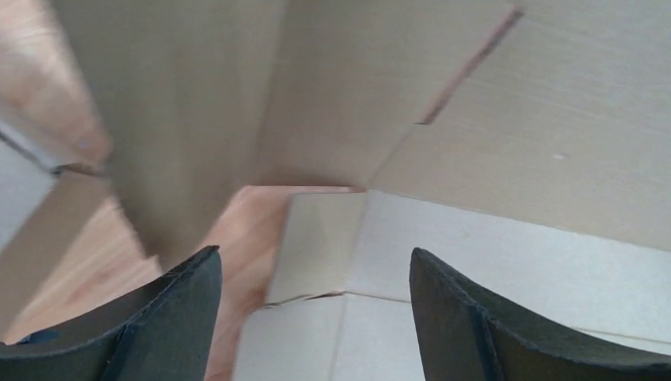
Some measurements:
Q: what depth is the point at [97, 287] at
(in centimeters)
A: 20.8
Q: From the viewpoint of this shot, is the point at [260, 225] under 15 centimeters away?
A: no
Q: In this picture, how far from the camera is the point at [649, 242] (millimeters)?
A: 272
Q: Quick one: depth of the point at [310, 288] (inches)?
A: 9.0
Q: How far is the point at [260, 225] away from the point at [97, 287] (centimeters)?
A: 8.7
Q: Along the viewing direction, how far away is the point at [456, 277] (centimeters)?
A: 11.5
